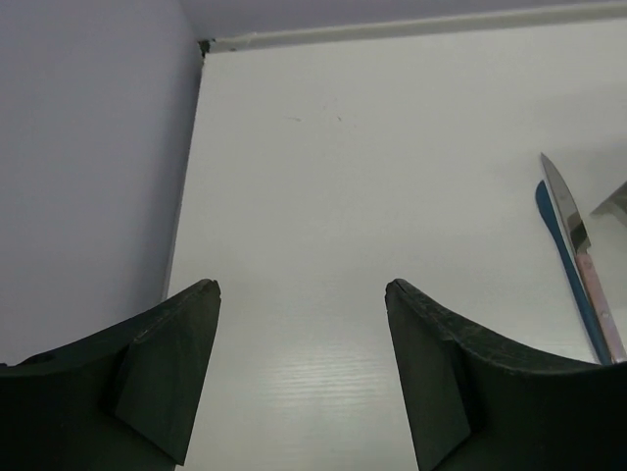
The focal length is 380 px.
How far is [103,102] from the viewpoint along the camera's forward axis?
0.352 metres

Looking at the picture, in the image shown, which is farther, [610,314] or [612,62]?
[612,62]

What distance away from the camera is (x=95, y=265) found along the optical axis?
33.5 centimetres

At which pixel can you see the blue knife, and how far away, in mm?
[566, 262], 360 mm

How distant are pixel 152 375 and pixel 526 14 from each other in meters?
0.645

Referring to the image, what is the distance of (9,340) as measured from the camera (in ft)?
0.815

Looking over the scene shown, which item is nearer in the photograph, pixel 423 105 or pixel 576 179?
pixel 576 179

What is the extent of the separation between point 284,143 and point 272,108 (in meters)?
0.060

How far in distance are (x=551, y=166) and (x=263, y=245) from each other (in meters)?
0.318

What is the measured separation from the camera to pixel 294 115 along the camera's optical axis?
0.473m

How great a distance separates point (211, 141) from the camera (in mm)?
467

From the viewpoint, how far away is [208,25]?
0.552 m

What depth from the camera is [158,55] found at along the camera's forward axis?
458 mm

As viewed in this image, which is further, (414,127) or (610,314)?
(414,127)

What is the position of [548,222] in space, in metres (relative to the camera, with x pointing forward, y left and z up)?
(0.380, -0.232, 0.019)

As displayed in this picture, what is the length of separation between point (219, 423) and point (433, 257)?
0.817 feet

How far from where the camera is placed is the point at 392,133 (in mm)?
446

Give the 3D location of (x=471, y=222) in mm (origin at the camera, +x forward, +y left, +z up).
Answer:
(389, -158, 19)
